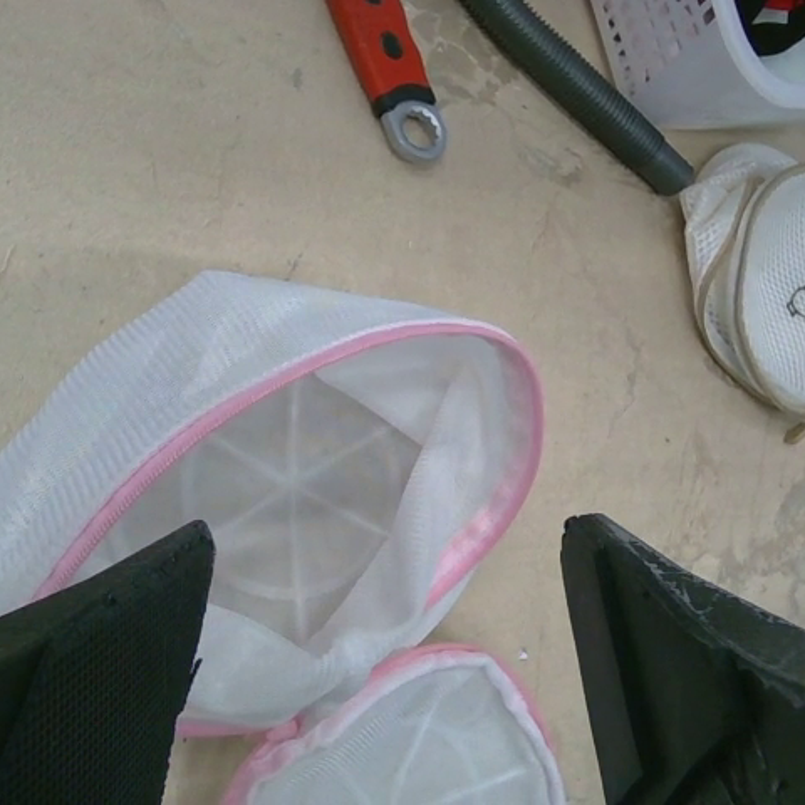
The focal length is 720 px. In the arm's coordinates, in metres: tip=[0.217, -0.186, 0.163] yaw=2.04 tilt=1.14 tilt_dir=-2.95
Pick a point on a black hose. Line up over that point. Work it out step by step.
Black hose: pixel (596, 118)
Going straight down, the gripper lands at: (213, 552)
Gap right in the picture ≈ 0.191 m
Gap up in the picture ≈ 0.245 m
Picture right, in the arm's axes = (cos(yaw), sin(yaw)) = (cos(2.04), sin(2.04)) = (-0.452, 0.892)
Picture up, in the arm's axes = (-sin(yaw), cos(yaw)) = (-0.892, -0.452)
Move = gap right × picture right + gap up × picture up = 0.191 × (-0.452, 0.892) + 0.245 × (-0.892, -0.452) = (-0.305, 0.060) m
Goal = tip + move = (0.217, -0.186) + (-0.305, 0.060) = (-0.088, -0.126) m
Length of the move = √((-0.305)² + 0.060²) = 0.311 m
Lined up already (within 0.02 m)? 0.311 ≥ 0.02, so no
